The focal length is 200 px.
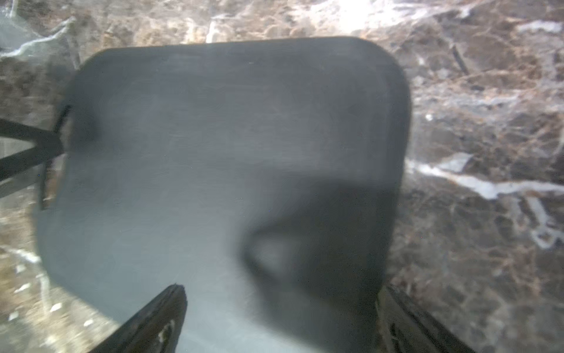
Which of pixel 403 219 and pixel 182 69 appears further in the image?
pixel 182 69

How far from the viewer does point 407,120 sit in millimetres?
98

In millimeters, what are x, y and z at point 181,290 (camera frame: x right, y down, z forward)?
(-46, 48, 92)

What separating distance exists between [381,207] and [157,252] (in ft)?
0.46

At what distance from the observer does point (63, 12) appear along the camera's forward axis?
0.20m

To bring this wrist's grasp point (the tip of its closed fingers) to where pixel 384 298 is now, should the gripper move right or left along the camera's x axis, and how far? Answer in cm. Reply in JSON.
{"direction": "right", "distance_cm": 4.7}

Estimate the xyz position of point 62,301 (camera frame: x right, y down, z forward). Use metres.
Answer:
(-0.174, 0.090, 0.158)

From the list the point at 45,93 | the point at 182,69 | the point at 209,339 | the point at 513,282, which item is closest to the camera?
the point at 513,282

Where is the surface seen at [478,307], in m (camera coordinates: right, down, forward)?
(0.087, 0.052, 0.086)

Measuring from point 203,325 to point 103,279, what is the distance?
0.290ft

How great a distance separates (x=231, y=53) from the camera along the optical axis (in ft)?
0.43

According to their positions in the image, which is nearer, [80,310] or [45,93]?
[80,310]

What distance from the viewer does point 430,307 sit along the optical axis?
3.55 inches

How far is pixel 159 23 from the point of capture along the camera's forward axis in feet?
0.51

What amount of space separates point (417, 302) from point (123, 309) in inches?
7.14

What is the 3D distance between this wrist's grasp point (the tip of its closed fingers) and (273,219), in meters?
0.03

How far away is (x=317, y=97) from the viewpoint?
0.11 meters

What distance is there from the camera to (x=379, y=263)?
3.78 inches

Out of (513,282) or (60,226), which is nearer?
(513,282)

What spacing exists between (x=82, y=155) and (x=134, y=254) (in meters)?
0.09

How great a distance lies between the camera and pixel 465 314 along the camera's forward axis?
0.09 m

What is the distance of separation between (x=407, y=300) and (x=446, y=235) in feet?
0.11

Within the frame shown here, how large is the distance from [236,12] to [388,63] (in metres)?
0.11

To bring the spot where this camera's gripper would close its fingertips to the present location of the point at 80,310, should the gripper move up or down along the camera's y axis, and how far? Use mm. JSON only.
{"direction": "down", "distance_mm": 43}

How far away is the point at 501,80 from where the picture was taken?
0.09 m

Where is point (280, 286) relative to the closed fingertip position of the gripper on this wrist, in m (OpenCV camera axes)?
(0.000, 0.003, 0.012)

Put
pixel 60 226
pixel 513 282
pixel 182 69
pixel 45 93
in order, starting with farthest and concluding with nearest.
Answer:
pixel 45 93 → pixel 60 226 → pixel 182 69 → pixel 513 282
